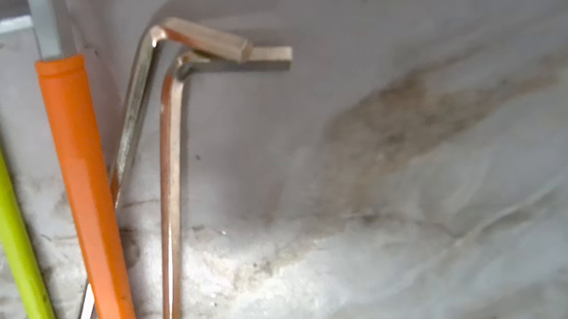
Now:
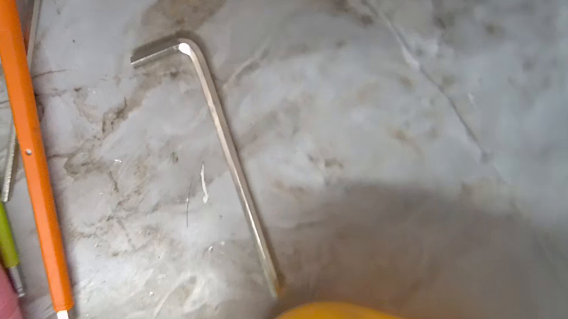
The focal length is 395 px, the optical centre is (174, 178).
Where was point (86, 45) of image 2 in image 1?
[220, 165]
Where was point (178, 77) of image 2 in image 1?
[375, 224]
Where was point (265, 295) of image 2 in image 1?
out of view
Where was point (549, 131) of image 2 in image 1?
out of view
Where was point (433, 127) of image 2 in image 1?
out of view
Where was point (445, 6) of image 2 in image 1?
out of view
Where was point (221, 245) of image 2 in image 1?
out of view
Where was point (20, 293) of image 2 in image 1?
out of view
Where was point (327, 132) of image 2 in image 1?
out of view
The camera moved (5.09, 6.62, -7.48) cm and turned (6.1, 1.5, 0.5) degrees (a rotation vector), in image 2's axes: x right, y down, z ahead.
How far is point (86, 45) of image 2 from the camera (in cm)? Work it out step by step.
In image 1: (220, 165)
Lens distortion: small, but non-square pixels can throw off triangulation
Depth by eye ≈ 18.4 cm
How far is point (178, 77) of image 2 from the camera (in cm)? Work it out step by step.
In image 1: (375, 224)
Lens distortion: small, but non-square pixels can throw off triangulation
Depth by eye ≈ 18.3 cm
